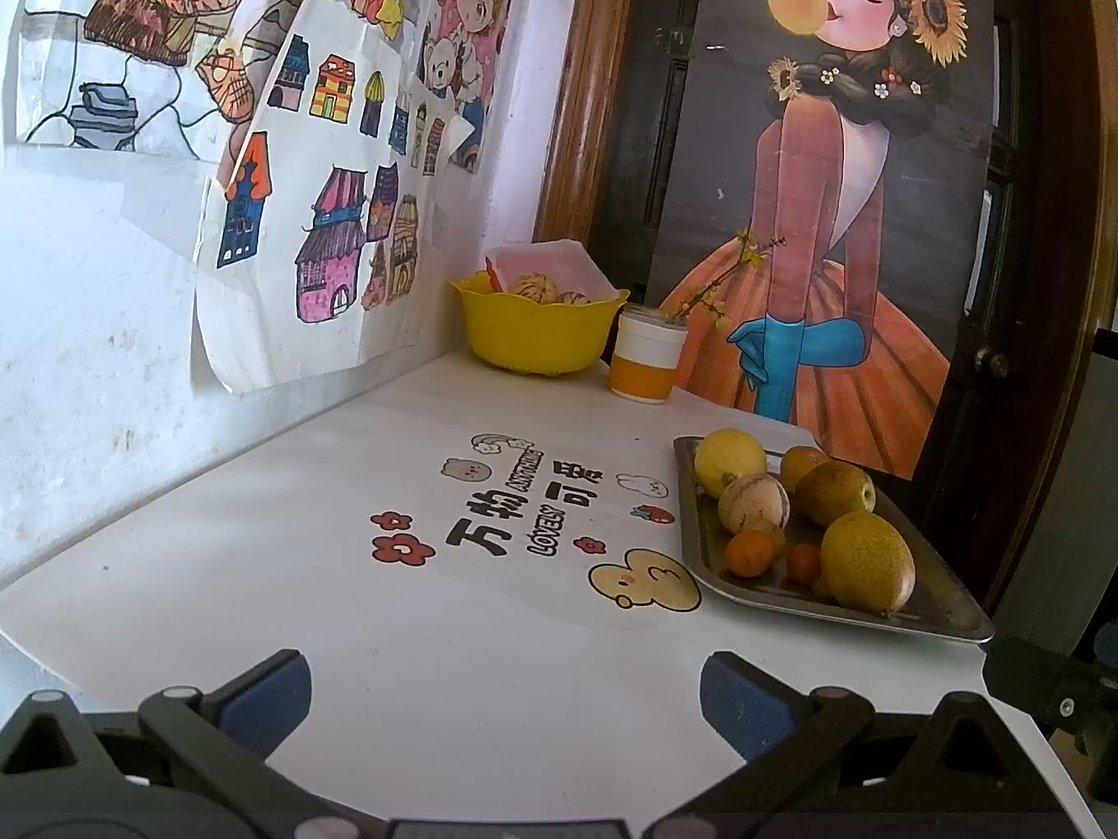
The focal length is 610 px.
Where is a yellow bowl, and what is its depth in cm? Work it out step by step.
Location: (525, 336)
Edge pixels: (465, 317), (607, 336)
Size in pixels = sqrt((607 - 465)^2 + (336 - 317)^2) = 143 px
Real size ≈ 16.3 cm
Depth = focal length * real size / size in pixels = 610 * 16.3 / 143 = 69.5 cm
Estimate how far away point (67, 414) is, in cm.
21.3
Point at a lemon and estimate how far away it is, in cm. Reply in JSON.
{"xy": [727, 454], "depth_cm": 41.6}
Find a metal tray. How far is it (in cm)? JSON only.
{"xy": [942, 607], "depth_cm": 31.5}
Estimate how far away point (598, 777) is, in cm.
18.2
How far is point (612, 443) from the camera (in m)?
0.521
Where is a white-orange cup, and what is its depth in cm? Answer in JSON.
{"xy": [649, 347], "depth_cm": 66.0}
